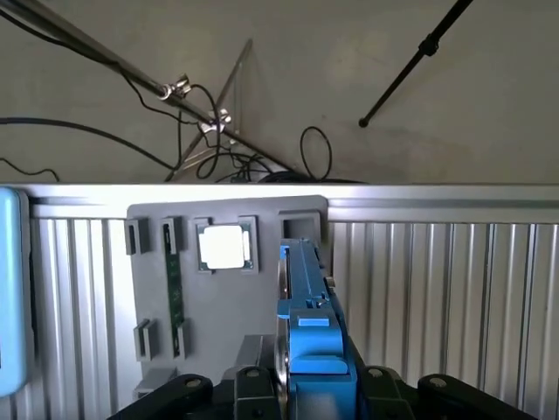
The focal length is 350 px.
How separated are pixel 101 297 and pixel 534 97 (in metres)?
1.353

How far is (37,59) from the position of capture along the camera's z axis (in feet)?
3.987

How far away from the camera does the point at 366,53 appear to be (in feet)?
3.737

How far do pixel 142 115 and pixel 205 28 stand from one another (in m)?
0.367

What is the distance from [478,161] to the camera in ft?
3.717

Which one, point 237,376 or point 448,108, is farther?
point 448,108

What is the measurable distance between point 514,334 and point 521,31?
1.179 m

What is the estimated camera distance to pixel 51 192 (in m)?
0.366

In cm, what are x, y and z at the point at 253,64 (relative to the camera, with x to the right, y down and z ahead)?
(-8.5, -50.6, 115.9)

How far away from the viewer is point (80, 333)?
14.90 inches

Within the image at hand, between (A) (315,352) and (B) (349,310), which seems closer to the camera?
(A) (315,352)

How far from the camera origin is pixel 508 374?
35.1cm

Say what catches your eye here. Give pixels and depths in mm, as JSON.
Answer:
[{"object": "grey fixture plate", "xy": [219, 324], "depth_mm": 361}, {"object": "square processor chip", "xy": [223, 248], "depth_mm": 340}, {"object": "disk", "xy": [304, 329], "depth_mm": 103}, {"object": "memory stick", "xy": [175, 279], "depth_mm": 352}]

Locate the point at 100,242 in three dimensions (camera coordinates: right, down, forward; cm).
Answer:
(-19.2, 3.1, 36.7)

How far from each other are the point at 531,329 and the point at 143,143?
118.8 centimetres

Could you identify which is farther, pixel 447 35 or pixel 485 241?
pixel 447 35

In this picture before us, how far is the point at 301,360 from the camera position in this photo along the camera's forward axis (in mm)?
97

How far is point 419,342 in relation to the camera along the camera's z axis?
13.99 inches
